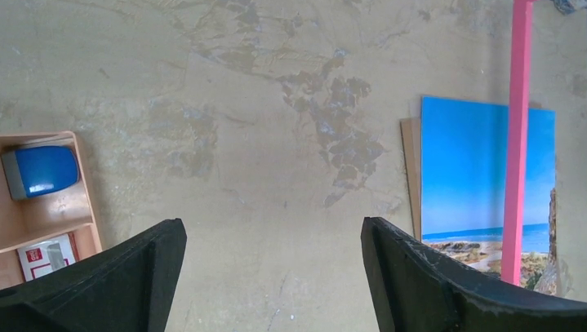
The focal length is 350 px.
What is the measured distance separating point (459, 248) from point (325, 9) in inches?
15.41

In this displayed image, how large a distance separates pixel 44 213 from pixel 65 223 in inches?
0.99

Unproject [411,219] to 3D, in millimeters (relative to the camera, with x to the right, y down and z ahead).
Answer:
(165, 74, 493)

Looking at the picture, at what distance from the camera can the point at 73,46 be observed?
1.110 feet

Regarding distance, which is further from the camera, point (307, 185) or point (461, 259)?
point (461, 259)

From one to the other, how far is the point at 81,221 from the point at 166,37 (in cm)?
20.4

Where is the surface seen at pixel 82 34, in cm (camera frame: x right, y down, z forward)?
(-20.8, -12.9, 34.1)

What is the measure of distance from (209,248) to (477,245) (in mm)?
406

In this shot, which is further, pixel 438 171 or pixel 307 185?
pixel 438 171

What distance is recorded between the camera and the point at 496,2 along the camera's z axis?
1.865ft

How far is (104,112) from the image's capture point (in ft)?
1.142

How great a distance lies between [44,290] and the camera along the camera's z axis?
0.239 feet

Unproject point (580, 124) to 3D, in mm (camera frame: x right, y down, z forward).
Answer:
(538, -78, 651)

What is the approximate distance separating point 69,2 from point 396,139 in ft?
1.337

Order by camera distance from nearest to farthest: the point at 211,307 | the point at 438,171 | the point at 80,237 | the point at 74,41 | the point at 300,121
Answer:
the point at 80,237 → the point at 74,41 → the point at 211,307 → the point at 300,121 → the point at 438,171

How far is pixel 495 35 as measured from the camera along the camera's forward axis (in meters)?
0.566

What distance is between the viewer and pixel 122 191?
354 millimetres

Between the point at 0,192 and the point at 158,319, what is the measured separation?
253mm

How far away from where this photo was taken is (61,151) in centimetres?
31.4

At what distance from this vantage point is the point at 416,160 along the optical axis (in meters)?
0.493

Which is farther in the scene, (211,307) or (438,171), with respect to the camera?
(438,171)

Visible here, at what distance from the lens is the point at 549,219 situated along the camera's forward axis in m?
0.605

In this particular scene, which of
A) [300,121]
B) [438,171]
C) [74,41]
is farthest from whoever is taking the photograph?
[438,171]
